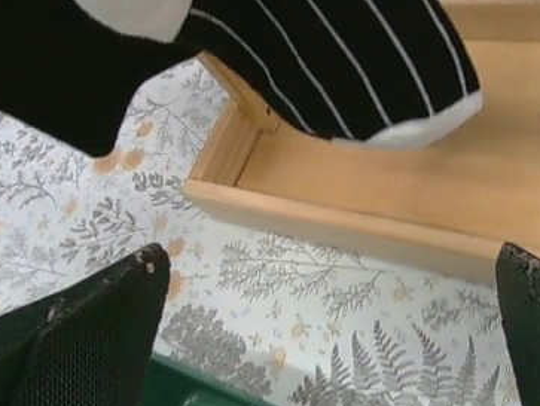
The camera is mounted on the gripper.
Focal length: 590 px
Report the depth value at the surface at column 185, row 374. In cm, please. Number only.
41.1
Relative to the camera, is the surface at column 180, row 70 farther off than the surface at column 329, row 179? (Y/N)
Y
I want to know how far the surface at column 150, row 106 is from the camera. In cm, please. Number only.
70.0
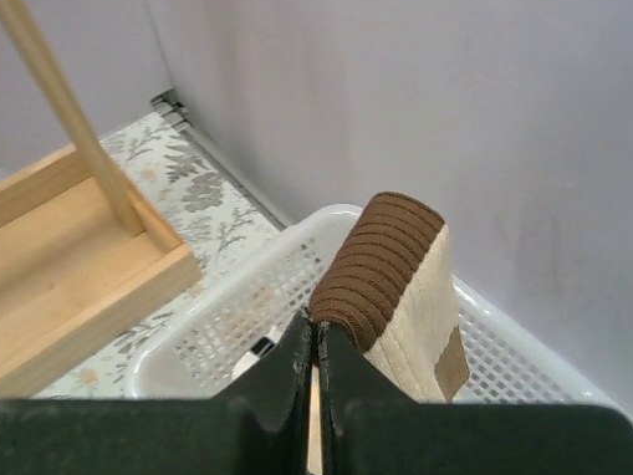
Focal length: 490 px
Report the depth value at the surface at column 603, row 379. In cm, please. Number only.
34.8
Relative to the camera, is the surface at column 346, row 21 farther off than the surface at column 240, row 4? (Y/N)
N
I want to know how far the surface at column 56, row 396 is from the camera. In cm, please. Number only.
49.9
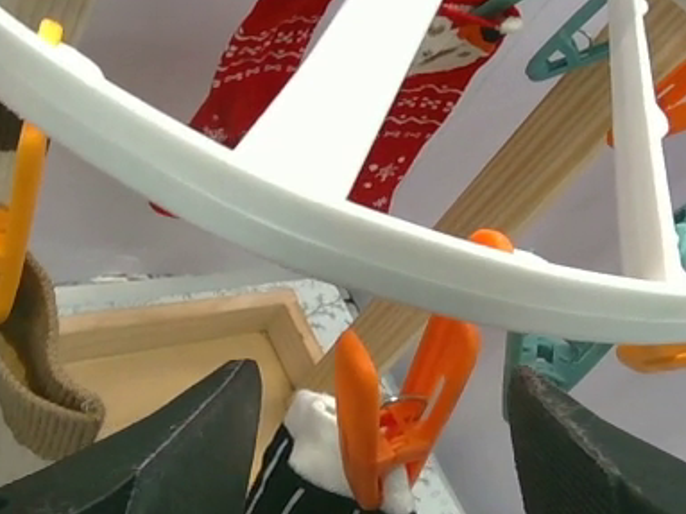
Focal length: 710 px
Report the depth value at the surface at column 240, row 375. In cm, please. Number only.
13.6
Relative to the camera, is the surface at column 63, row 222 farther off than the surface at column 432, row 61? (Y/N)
Y
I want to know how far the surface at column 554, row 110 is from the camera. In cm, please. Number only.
40.5
